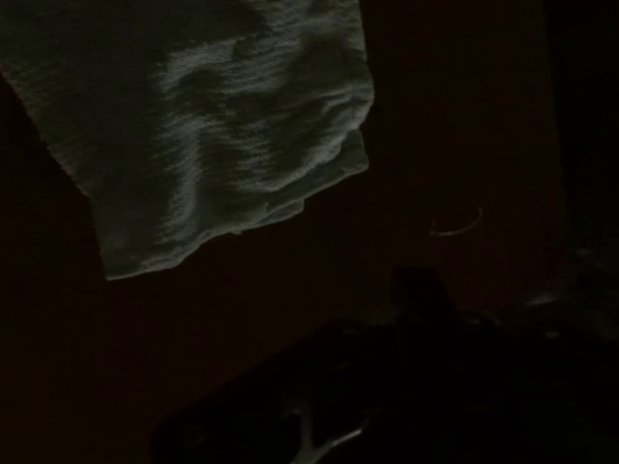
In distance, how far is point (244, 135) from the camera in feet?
0.947

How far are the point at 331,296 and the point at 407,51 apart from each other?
200mm

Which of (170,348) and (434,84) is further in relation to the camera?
(170,348)

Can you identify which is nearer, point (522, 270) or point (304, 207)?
point (304, 207)

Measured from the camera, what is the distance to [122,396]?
0.384 metres

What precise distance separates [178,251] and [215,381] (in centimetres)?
15.0

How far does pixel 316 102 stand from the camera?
0.305 meters

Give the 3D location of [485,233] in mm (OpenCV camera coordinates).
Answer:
(157, 1, 414)

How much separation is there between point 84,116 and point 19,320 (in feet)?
0.535

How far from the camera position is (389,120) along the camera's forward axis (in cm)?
35.2

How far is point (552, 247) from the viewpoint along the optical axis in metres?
0.439

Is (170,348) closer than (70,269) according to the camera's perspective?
No

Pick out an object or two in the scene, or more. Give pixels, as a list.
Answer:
- thin curved strand (451,233)

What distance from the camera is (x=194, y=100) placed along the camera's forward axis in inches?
10.82

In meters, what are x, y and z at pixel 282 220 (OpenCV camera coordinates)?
(-0.018, -0.008, 0.330)

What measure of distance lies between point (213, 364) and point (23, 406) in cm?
14.1

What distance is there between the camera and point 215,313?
1.235 ft

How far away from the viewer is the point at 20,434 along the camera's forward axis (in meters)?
0.374
